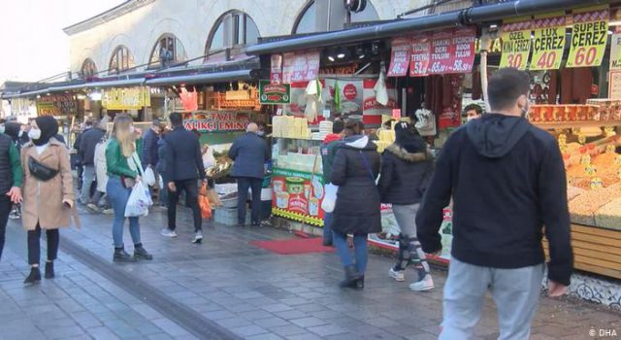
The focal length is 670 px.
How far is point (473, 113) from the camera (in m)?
8.492
